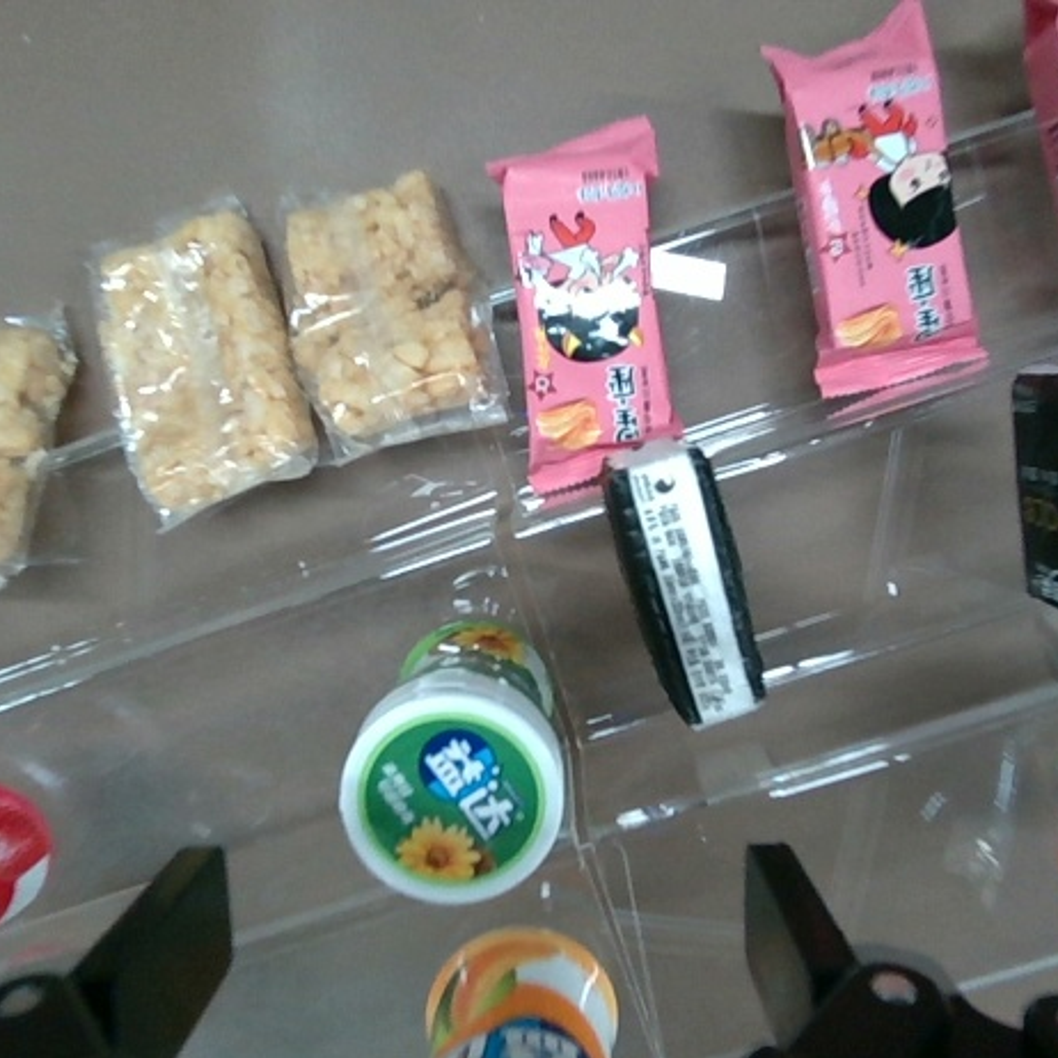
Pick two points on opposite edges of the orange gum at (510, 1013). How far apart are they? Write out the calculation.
Real span ≈ 4.9 cm
Opposite edges: (427, 1013), (619, 1013)
Apparent span = 619 - 427 = 192 px
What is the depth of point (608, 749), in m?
0.385
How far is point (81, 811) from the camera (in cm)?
39.0
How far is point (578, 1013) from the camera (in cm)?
21.2
